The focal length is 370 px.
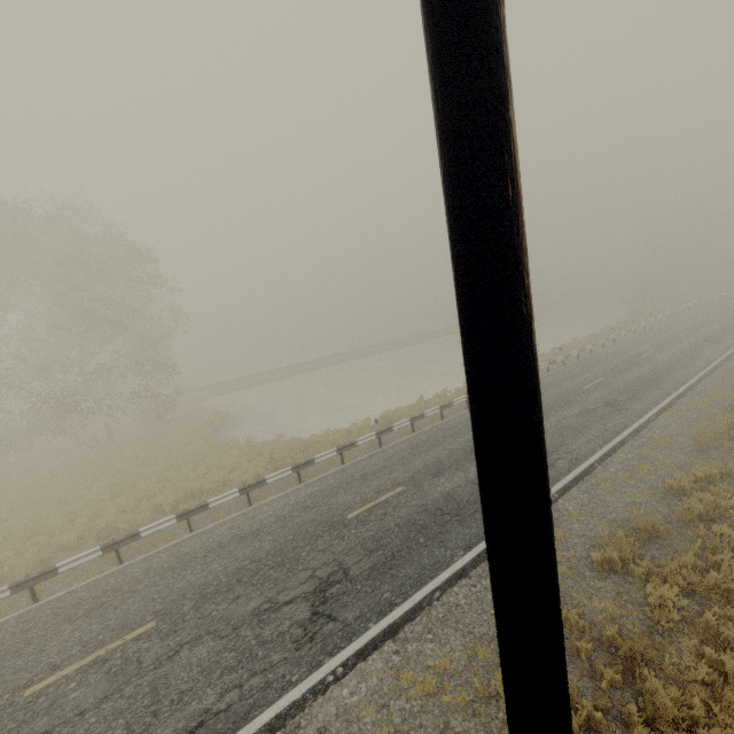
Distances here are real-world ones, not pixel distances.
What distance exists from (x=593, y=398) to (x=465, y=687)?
15.2 metres

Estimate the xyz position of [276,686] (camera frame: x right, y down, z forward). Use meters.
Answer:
(-1.57, 5.56, 6.39)

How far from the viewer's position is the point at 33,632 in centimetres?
867

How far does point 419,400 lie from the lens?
22.5 metres

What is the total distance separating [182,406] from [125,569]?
28.1m

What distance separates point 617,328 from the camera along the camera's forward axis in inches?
1366

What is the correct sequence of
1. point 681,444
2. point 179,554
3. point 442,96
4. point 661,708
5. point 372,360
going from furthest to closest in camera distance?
point 372,360 → point 681,444 → point 179,554 → point 661,708 → point 442,96

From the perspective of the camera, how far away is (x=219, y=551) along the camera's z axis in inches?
416

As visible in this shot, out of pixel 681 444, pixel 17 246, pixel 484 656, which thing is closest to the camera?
pixel 484 656

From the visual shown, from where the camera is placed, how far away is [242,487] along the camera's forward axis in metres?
12.9

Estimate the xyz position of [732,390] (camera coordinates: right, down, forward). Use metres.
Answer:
(16.10, 1.04, 16.17)

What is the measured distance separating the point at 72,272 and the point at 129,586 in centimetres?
1923

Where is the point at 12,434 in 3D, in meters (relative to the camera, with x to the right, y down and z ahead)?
(-23.27, 4.40, 24.06)

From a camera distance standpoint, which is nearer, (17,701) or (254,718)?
(254,718)

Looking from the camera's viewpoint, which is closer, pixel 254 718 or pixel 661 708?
pixel 661 708

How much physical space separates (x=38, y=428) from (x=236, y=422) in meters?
13.7

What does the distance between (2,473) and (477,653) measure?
1217 inches

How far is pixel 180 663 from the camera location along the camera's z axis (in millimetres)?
7094

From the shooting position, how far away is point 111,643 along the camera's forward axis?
7840 millimetres

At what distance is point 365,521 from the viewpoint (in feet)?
35.1

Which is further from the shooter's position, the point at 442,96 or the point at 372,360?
the point at 372,360

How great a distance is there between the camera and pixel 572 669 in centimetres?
599
